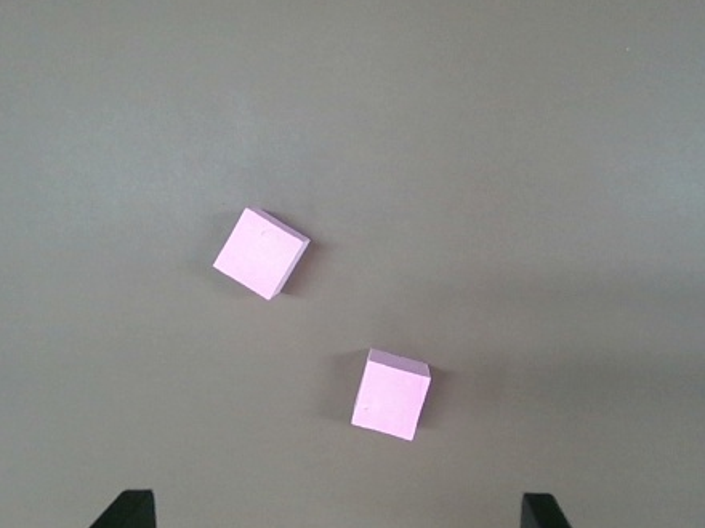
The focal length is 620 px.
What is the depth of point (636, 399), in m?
0.63
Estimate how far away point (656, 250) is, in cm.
61.4
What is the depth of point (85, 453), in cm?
65.1
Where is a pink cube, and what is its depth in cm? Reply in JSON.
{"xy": [263, 248], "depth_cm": 56.4}
